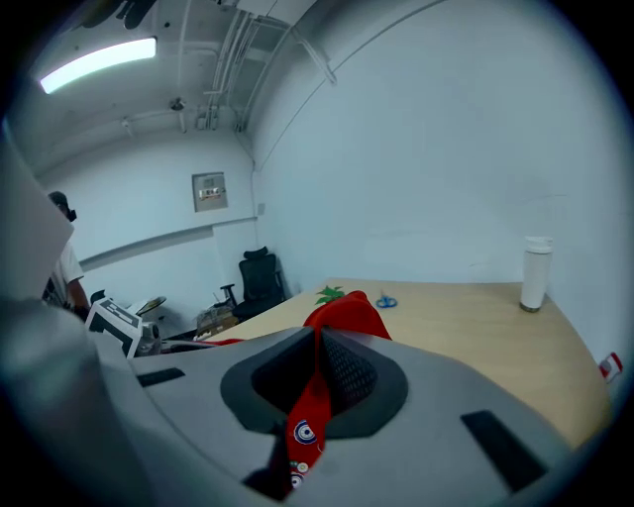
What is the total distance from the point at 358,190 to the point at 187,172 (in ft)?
7.247

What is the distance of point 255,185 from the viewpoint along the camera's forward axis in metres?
1.989

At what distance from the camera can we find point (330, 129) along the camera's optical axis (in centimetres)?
81.3

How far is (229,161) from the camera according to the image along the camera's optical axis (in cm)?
180.6

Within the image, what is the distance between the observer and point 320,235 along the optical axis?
3.816 feet

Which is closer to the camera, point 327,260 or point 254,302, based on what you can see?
point 327,260

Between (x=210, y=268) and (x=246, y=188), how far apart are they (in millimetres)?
1245

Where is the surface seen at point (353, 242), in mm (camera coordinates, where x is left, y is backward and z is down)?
(-222, -925, -69)

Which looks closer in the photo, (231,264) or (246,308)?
(246,308)

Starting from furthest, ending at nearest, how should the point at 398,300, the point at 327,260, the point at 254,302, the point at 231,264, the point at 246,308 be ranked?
1. the point at 231,264
2. the point at 254,302
3. the point at 246,308
4. the point at 327,260
5. the point at 398,300

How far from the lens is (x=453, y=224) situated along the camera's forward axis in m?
0.476

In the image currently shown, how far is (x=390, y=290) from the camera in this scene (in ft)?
1.884

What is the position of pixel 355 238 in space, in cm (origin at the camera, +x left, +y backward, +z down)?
(-23.0, -90.6, -9.3)

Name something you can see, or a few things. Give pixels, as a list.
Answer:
- red cloth (315, 397)

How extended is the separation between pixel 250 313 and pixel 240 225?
4.131 ft

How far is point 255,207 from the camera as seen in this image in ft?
6.738

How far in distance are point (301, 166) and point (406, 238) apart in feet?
3.220

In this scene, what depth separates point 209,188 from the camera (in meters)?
1.692
